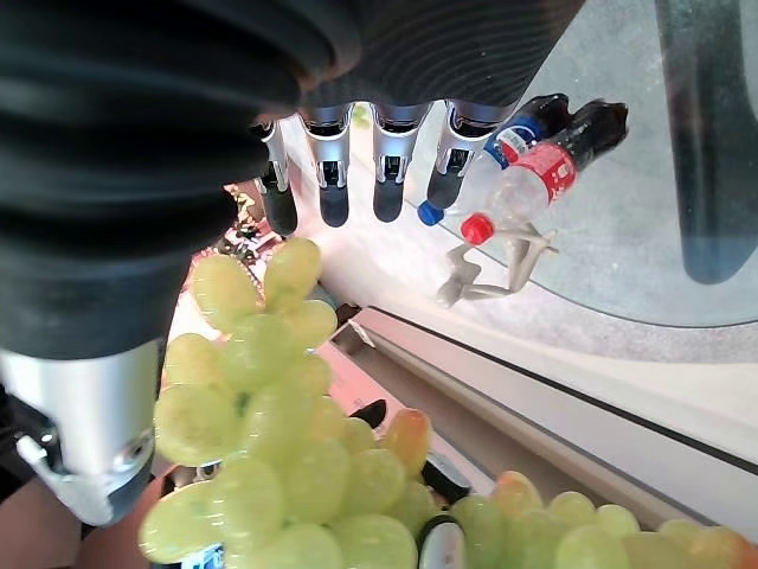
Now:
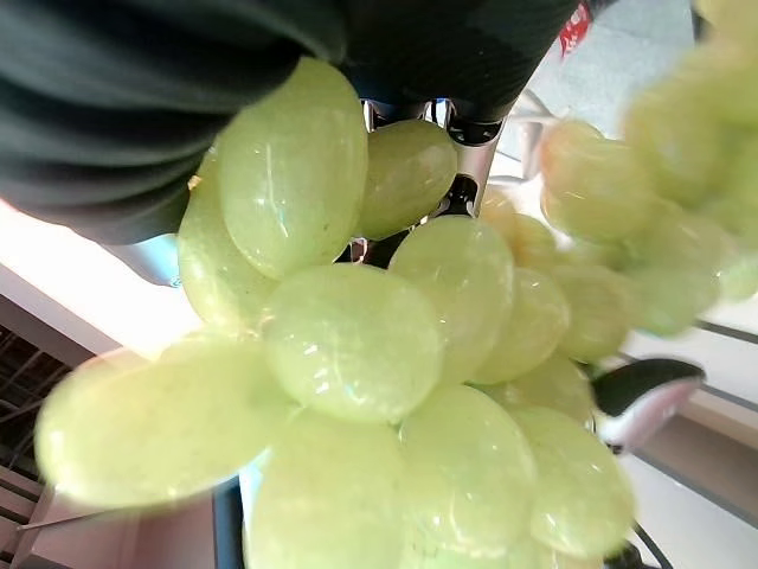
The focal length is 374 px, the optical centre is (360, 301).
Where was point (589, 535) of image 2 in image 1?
out of view
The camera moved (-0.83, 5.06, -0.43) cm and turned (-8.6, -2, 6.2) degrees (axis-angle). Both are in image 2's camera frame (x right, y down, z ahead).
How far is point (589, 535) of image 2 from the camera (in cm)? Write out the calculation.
Same point in image 1: out of view, so can't triangulate
Depth by eye ≈ 6.7 cm
